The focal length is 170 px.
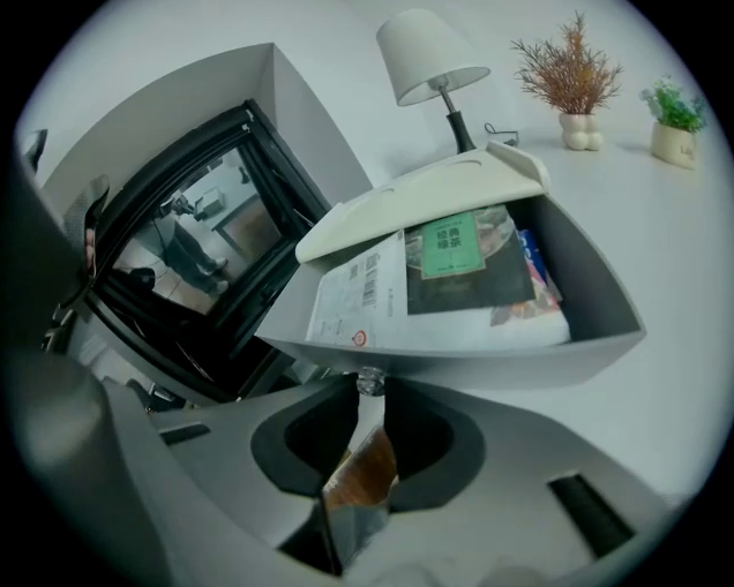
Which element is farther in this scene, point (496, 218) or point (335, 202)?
point (335, 202)

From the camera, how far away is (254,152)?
514 millimetres

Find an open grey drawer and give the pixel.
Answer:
[481,358]

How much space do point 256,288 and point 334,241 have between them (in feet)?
3.68

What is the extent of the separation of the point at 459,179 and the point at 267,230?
1.36 metres

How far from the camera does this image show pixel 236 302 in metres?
1.01

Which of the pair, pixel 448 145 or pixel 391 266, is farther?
pixel 448 145

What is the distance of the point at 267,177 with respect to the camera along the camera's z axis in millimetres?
618

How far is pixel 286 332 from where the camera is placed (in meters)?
0.17

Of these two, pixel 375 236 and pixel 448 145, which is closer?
pixel 375 236

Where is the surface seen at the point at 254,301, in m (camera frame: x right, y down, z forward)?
(-0.724, 0.055, 1.009)

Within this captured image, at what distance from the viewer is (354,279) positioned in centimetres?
15.2

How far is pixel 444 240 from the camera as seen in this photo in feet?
0.33

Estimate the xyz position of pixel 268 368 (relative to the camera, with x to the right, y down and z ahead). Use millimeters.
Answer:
(-432, 331, 674)

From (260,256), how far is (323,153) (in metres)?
0.88

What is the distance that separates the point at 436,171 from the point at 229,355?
118.1 centimetres

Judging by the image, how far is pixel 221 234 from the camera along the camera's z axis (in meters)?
0.98

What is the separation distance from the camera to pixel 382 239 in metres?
0.14
